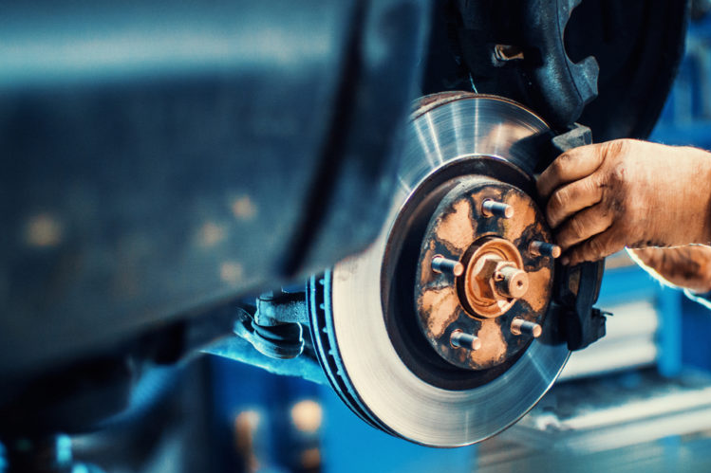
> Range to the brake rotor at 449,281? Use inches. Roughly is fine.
It's roughly 35in from the lens.
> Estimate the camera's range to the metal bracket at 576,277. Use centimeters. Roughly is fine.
About 100cm.
